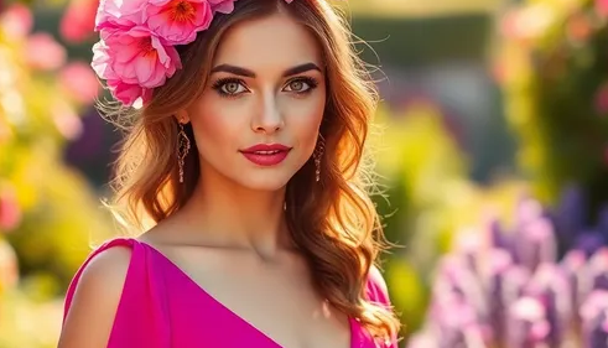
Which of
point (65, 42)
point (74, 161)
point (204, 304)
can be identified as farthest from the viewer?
point (65, 42)

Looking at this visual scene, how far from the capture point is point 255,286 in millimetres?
2421

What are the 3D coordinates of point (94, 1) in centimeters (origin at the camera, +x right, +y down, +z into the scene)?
(-83, -68, 526)

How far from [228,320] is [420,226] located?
4.60m

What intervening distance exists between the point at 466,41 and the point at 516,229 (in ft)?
46.7

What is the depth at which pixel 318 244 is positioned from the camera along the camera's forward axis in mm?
2634

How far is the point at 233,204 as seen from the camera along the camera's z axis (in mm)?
2481

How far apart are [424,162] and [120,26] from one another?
488 cm

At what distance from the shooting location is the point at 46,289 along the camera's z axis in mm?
6700

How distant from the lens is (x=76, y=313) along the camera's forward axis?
2214 mm

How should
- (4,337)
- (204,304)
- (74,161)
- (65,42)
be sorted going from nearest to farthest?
(204,304) < (4,337) < (74,161) < (65,42)

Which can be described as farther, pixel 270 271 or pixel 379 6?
pixel 379 6

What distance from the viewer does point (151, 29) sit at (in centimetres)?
231

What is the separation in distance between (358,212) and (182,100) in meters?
0.56

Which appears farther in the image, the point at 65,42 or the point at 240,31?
the point at 65,42

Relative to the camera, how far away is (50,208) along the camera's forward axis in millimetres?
7421

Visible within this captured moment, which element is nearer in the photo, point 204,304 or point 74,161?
point 204,304

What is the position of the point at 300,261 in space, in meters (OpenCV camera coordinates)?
(-0.01, 0.17, 2.62)

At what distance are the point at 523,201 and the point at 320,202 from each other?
12.1 feet

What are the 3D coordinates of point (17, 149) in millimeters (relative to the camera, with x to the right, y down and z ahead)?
(-1158, -100, 5370)

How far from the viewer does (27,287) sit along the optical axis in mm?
6655

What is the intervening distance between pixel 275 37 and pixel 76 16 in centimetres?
317

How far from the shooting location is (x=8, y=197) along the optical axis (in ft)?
17.1
